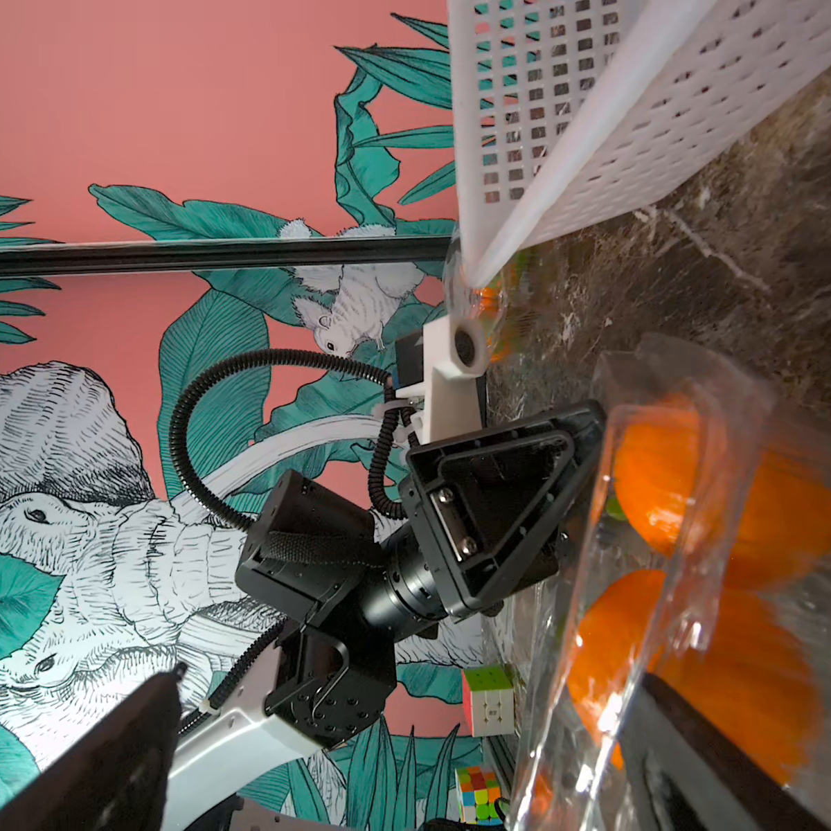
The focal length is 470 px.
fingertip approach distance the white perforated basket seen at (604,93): 7.3 cm.
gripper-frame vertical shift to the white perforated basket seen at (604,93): Up by 10.5 cm.
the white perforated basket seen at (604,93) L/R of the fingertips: Right.
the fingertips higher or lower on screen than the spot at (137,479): Lower.
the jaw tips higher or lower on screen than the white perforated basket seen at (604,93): Lower.
